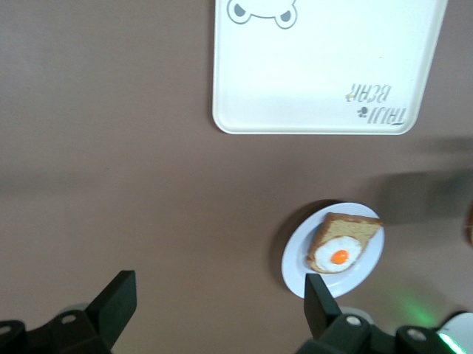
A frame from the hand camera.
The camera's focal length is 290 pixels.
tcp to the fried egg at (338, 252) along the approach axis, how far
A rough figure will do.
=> Still 14 in.
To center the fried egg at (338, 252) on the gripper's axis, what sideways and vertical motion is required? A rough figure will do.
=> The in-plane displacement from the gripper axis to the fried egg at (338, 252) amounts to 8 in to the right and 4 in down.
